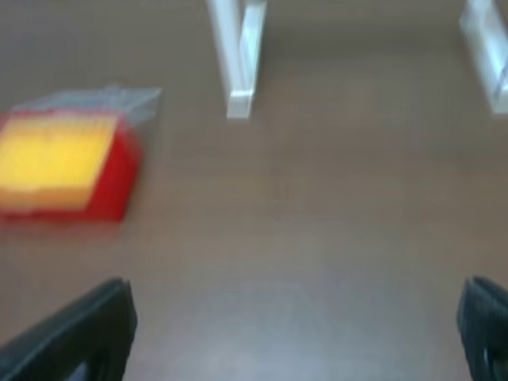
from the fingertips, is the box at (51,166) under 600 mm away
Yes
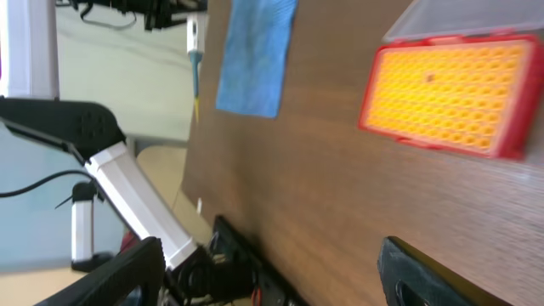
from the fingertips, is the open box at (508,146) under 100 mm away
No
